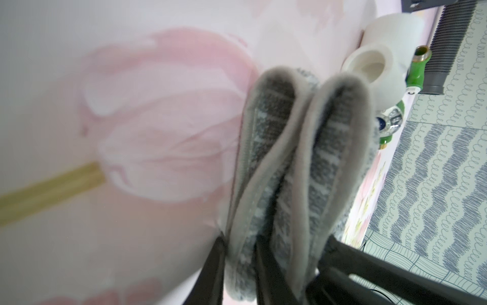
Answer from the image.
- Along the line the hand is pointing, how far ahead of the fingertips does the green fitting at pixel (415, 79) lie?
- 0.279 meters along the approach axis.
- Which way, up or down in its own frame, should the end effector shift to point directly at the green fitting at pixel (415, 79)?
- The gripper should go up.
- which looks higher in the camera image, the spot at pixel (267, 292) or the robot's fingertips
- In the camera image, the robot's fingertips appear higher than the spot at pixel (267, 292).
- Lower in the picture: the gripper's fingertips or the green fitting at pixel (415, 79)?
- The gripper's fingertips are lower in the picture.
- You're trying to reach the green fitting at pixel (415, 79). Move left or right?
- It's right for the green fitting at pixel (415, 79).
